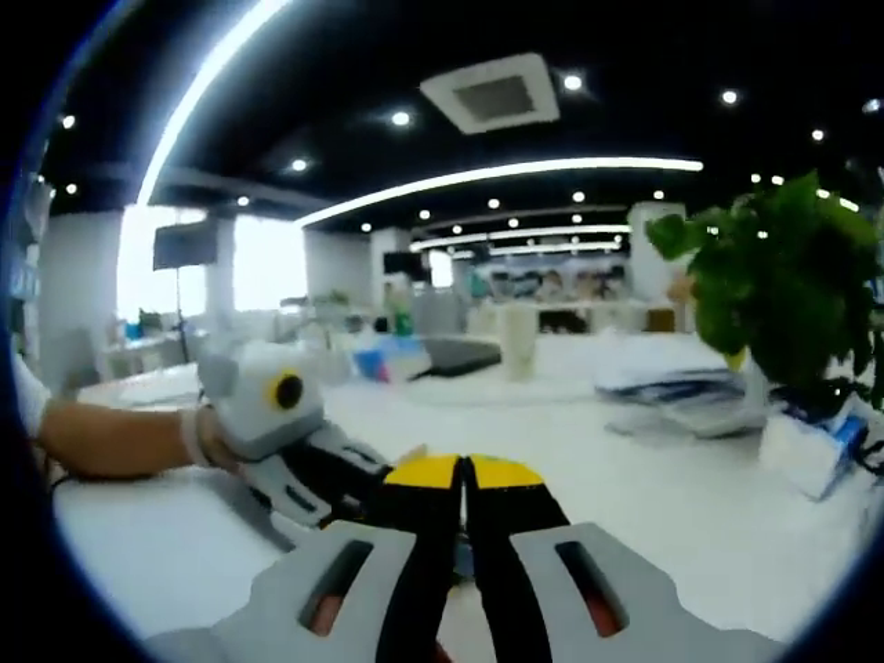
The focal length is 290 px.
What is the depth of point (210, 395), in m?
0.13
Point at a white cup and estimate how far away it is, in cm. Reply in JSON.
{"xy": [517, 318], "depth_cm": 48.2}
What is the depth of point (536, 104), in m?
2.07
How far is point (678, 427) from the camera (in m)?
0.24
